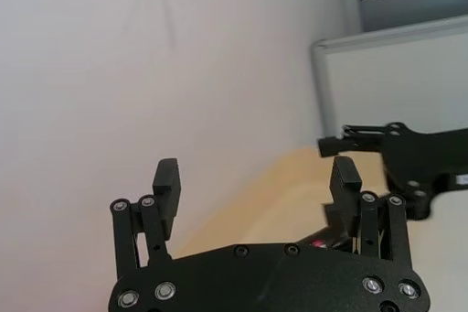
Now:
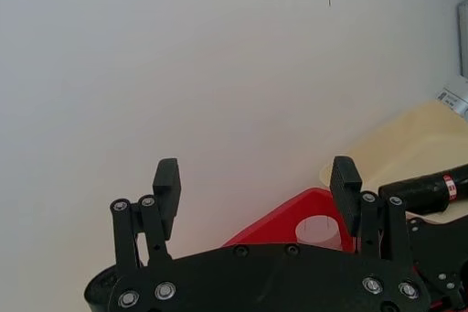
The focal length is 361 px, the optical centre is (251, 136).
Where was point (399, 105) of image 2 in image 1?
[265, 154]
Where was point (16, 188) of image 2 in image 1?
out of view
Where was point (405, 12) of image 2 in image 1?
[261, 54]
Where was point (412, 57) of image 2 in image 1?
[273, 101]
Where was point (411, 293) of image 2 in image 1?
on the gripper
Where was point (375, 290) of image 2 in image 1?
on the gripper
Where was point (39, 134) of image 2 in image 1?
out of view
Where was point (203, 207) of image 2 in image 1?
out of view
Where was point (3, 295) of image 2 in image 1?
out of view
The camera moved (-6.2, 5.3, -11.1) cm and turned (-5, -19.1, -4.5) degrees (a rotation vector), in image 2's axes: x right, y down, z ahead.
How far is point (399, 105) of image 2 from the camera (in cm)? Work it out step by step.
In image 1: (265, 154)
Lens distortion: small
Without the rotation = (265, 154) rotated by (5, 19.1, 4.5) degrees = (391, 128)
Shift in y = 128 - 105 = 23 px
Pixels from centre = 128 - 136 = -8 px
Depth = (focal length * move down - pixels from centre * move ahead) / shift = (361 * 5.3 - (-8) * (-11.1)) / 23 = (1913.3 - 88.8) / 23 = 1824.5 / 23 = 79.3 cm
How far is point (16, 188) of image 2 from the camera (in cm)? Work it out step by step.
In image 1: out of view, so can't triangulate
Estimated depth ≈ 34.9 cm
